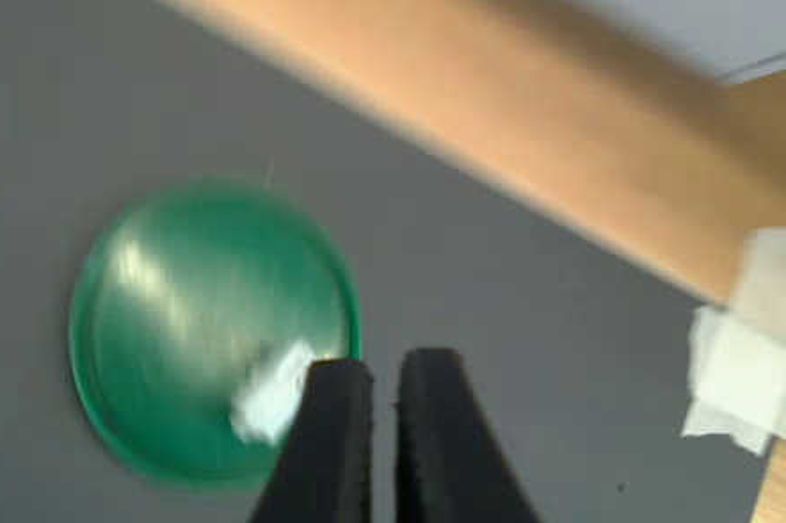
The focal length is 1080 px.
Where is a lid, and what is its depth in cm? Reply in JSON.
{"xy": [178, 308], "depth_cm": 32.6}
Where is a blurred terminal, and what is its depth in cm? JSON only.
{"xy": [272, 392], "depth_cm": 32.5}
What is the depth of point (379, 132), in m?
0.352
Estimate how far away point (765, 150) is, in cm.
38.3
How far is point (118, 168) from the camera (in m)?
0.330
